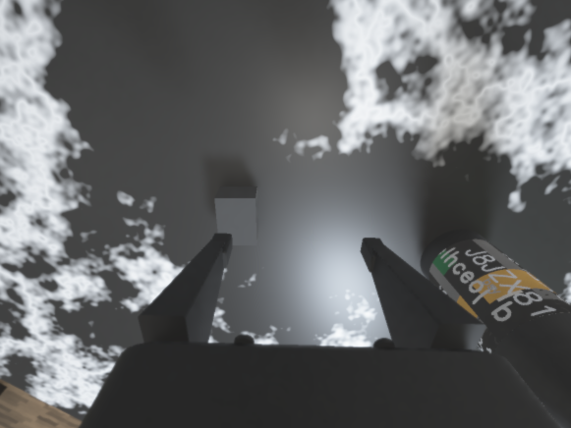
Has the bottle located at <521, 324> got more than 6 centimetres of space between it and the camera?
yes
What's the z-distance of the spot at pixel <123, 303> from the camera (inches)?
Roughly 9.6 inches.
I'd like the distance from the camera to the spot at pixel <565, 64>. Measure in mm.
I'd say 176 millimetres.
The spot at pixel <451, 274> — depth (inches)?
Maybe 7.8 inches.
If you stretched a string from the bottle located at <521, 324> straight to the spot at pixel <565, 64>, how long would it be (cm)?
About 15.6 centimetres, straight-line.
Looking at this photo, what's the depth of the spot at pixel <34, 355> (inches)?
Roughly 10.6 inches from the viewpoint.
